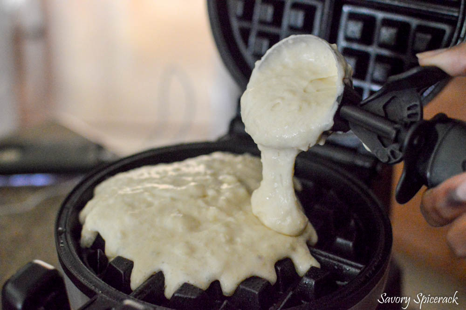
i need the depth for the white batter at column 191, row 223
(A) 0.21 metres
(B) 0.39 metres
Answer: (B)
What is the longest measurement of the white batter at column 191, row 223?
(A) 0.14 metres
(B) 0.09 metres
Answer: (A)
